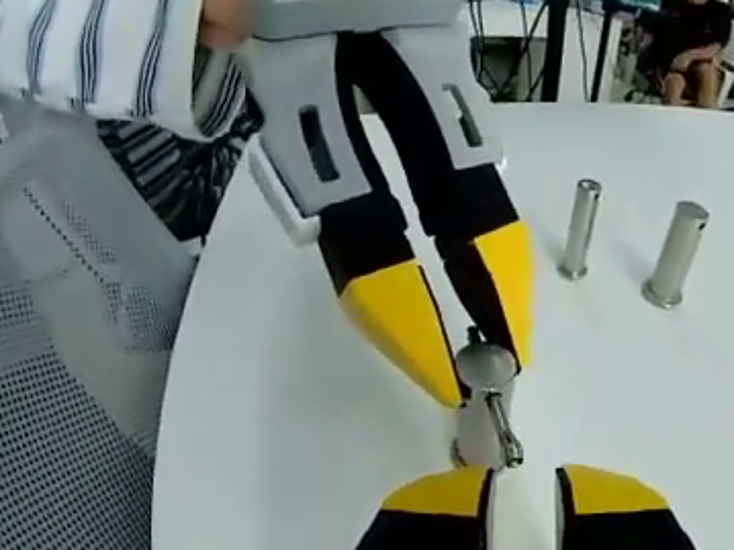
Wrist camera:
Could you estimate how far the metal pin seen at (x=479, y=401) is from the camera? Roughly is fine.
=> 13 centimetres.
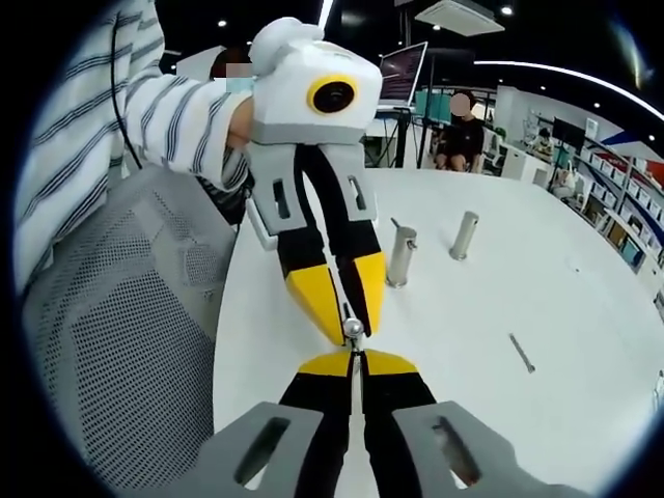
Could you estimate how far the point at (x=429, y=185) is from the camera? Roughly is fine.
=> 48 centimetres.
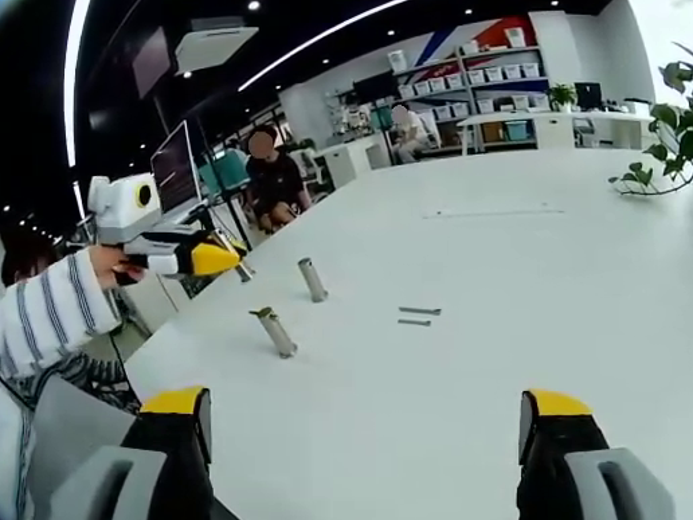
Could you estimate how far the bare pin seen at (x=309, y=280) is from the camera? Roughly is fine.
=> 40 centimetres.
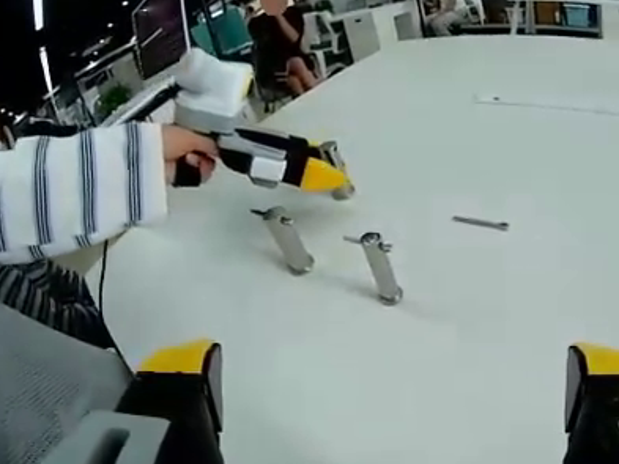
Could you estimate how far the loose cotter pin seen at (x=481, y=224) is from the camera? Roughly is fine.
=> 26 centimetres.
